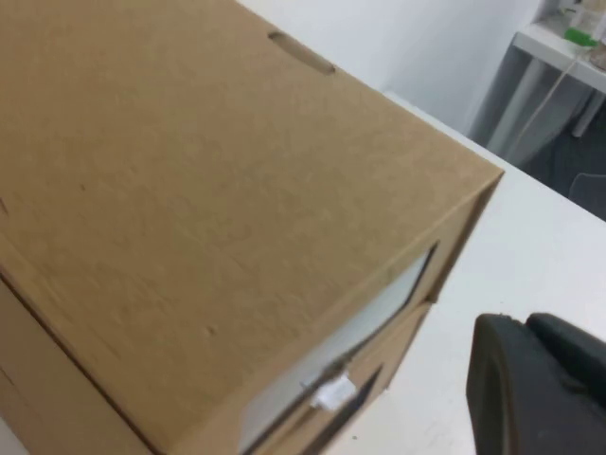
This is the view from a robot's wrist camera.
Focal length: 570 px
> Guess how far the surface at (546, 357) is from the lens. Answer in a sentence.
The range from the camera to the surface at (546, 357) is 0.095 m.
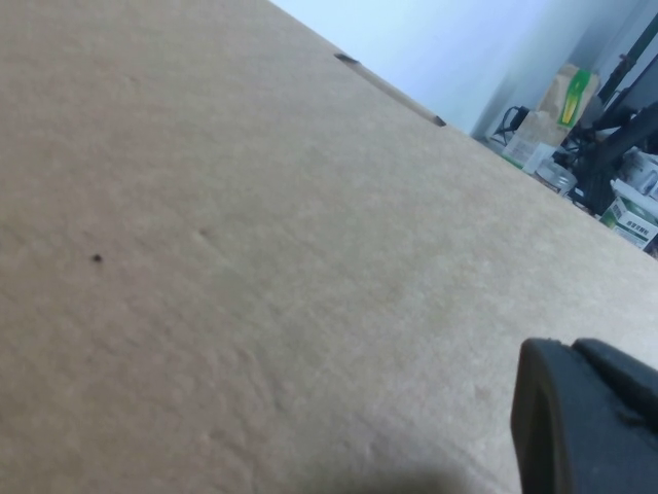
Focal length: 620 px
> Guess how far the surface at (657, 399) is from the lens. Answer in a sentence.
The range from the camera to the surface at (657, 399) is 0.090 m.
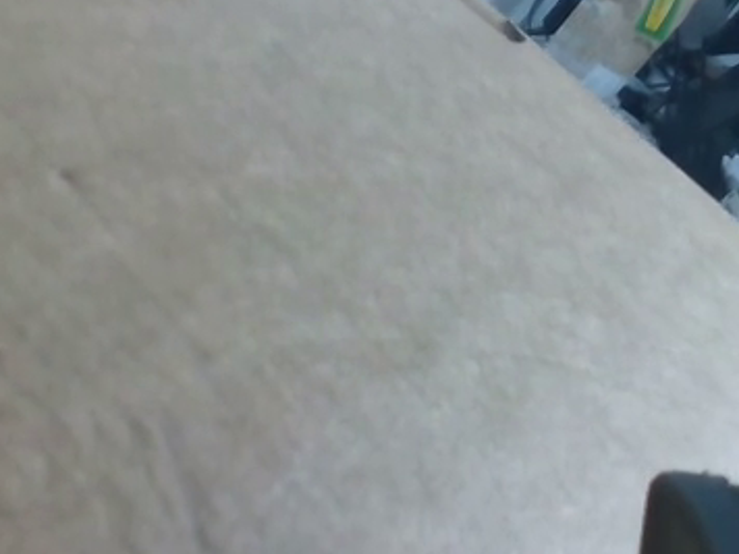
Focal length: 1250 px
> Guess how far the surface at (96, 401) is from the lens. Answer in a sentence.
The range from the camera to the surface at (96, 401) is 0.137 m.
